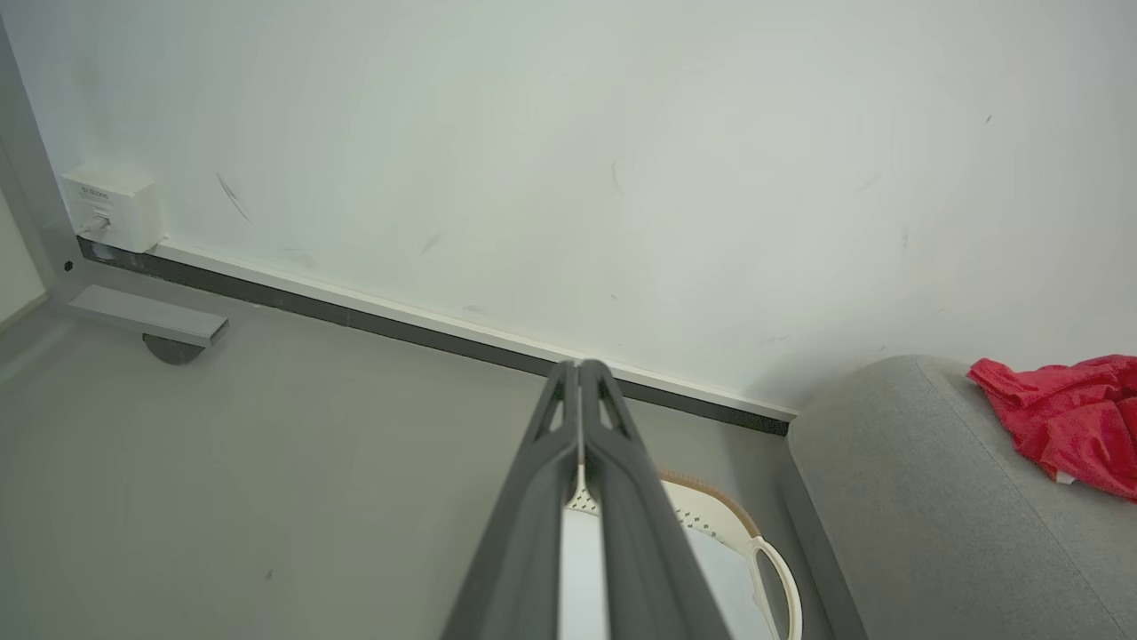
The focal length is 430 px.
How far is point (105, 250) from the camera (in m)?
0.573
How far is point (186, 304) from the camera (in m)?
0.615
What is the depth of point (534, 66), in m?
0.476
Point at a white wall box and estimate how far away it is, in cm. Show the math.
Position in the image: (111, 204)
Endpoints: (102, 165), (121, 249)
Apparent size = sqrt((121 - 102)^2 + (249 - 165)^2) = 86 px
Real size ≈ 10.8 cm
Distance from the camera = focal length * real size / apparent size = 430 * 10.8 / 86 = 54.0 cm
